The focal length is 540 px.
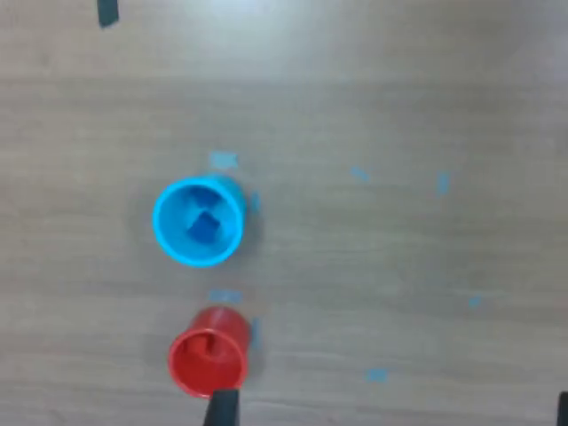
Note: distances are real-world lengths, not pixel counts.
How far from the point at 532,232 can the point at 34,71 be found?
1.947 feet

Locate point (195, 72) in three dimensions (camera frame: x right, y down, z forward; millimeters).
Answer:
(-97, -158, 602)

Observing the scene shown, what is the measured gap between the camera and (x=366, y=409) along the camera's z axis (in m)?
0.720

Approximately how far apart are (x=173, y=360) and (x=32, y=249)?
0.233m

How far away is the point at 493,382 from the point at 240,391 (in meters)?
0.324

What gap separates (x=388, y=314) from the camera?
2.207ft

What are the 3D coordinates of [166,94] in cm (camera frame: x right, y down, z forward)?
(-13.1, -13.6, 61.4)

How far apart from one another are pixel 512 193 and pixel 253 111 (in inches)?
11.93

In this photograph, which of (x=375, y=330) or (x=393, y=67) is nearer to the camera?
(x=393, y=67)

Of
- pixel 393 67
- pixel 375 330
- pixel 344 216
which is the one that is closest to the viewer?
pixel 393 67

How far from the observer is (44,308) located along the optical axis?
72.0cm

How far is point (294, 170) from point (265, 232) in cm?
8.4

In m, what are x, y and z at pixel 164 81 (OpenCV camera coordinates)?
(-0.132, -0.149, 0.609)

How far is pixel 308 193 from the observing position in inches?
24.95

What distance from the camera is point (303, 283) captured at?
67.1cm

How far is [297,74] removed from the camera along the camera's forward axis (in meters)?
0.592

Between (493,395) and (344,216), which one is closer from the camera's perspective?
(344,216)

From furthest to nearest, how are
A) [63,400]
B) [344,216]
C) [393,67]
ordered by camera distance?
[63,400] > [344,216] > [393,67]

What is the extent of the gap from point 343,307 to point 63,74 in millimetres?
428

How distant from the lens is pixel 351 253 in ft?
2.138

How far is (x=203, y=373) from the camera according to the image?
68.9cm

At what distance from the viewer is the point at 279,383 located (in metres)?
0.721

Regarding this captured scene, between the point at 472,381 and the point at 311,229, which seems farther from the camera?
the point at 472,381
